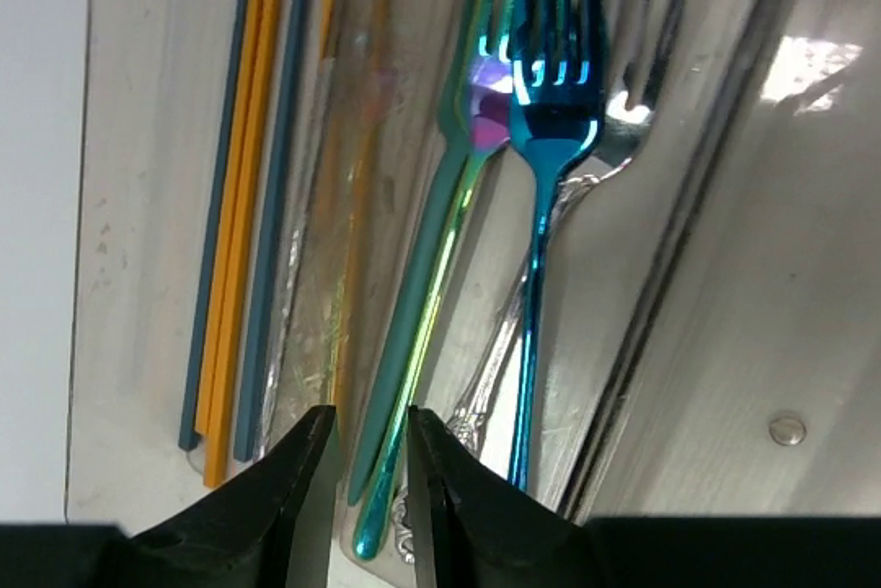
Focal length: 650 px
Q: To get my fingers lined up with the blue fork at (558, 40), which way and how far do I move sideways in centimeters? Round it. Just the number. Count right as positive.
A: 5
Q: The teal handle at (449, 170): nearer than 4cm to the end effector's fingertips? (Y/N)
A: N
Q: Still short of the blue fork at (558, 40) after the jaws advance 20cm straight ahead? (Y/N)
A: N
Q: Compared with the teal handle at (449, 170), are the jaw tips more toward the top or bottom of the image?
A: bottom
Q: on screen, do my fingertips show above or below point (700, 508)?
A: above
